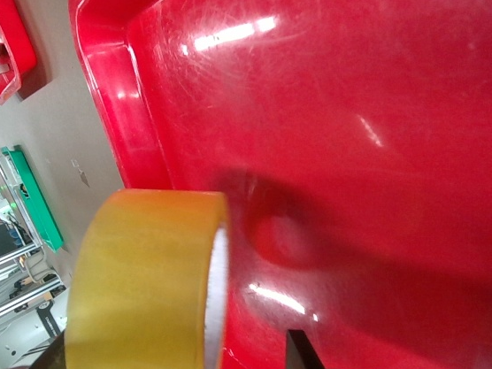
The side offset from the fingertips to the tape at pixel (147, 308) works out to 0.012 m to the left.
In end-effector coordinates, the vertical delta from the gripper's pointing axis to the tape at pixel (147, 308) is 0.031 m up.
